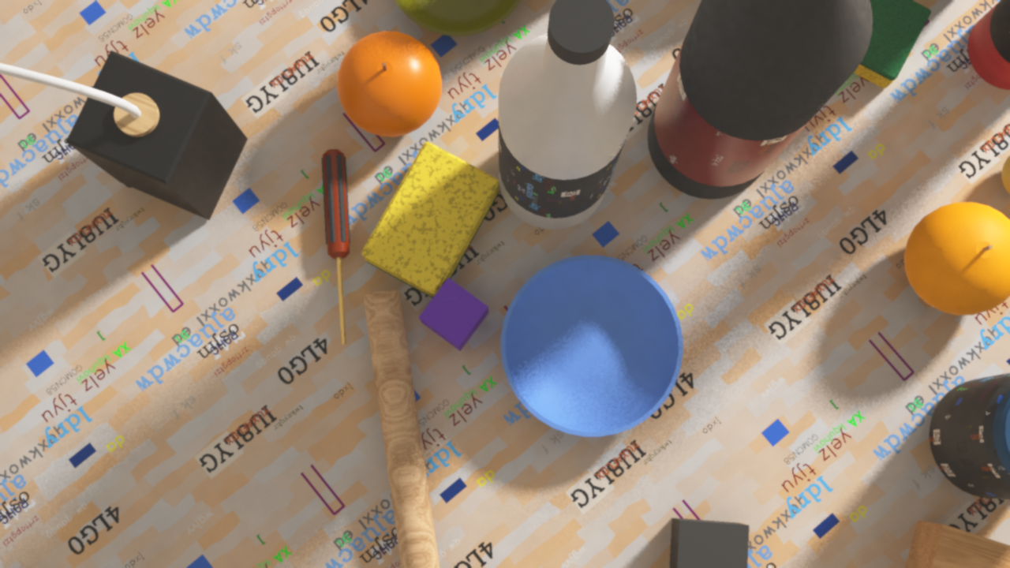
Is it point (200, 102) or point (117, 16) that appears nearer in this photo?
point (200, 102)

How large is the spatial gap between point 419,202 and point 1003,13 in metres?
0.407

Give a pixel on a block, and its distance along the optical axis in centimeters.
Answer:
[454, 314], 80.1 centimeters

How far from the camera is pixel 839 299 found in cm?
83.6

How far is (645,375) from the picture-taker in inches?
32.25

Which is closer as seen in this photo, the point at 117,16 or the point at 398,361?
the point at 398,361

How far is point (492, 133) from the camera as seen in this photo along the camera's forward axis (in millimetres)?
853

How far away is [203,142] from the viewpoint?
0.766 m

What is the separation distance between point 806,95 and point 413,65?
28.4 centimetres

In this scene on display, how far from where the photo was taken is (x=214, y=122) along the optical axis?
76.9 cm

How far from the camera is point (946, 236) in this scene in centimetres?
77.9

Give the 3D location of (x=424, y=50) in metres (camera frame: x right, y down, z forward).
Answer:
(-0.054, -0.156, 0.809)

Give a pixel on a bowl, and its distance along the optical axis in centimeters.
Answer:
(592, 345), 82.7 centimeters

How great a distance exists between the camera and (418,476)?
0.795 meters

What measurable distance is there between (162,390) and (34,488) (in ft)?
0.349

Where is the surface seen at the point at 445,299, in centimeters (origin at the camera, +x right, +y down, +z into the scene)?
(-3.9, 1.0, 80.2)

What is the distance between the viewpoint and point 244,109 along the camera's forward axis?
0.855m

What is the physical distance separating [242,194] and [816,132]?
405 millimetres

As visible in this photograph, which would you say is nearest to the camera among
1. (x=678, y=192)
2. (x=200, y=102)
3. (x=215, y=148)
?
(x=200, y=102)
